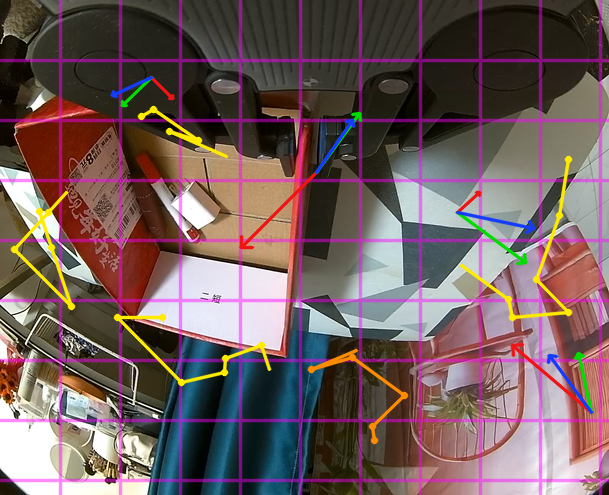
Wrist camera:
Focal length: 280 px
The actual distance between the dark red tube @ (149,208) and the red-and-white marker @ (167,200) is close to 1.2 inches.
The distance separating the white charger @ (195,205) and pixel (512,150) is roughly 12.8 inches.
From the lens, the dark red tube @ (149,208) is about 12.0 inches away.
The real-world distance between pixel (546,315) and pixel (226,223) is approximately 32.1 inches.
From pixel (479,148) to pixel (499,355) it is 27.8 inches.
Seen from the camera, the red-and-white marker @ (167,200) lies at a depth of 11.8 inches.
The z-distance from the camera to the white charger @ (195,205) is 11.4 inches.
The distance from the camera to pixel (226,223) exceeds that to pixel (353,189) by 2.6 inches.
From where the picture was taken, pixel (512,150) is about 8.2 inches away.
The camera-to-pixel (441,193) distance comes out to 10.3 inches.
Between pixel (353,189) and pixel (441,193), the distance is 3.5 inches.
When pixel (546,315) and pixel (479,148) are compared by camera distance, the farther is pixel (546,315).
